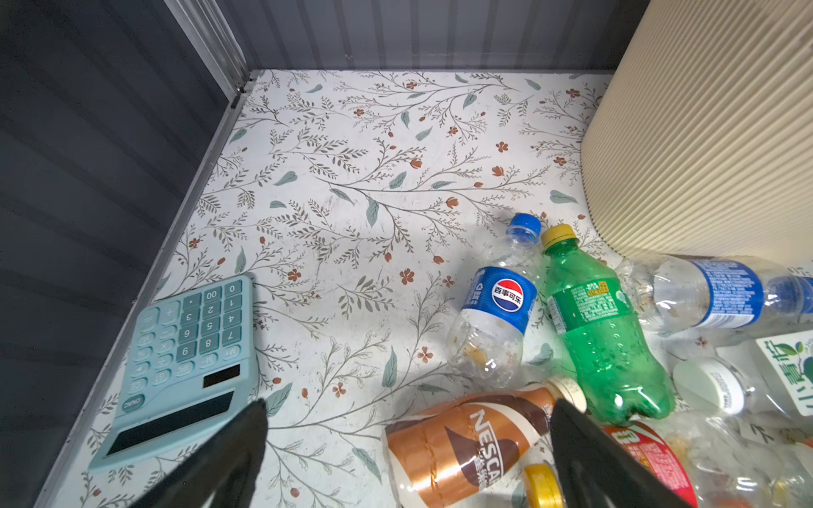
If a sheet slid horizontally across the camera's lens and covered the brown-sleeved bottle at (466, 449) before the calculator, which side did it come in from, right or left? right
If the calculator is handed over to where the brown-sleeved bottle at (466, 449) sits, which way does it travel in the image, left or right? right
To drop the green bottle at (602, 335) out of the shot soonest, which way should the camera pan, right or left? left
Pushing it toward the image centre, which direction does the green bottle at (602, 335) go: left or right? left
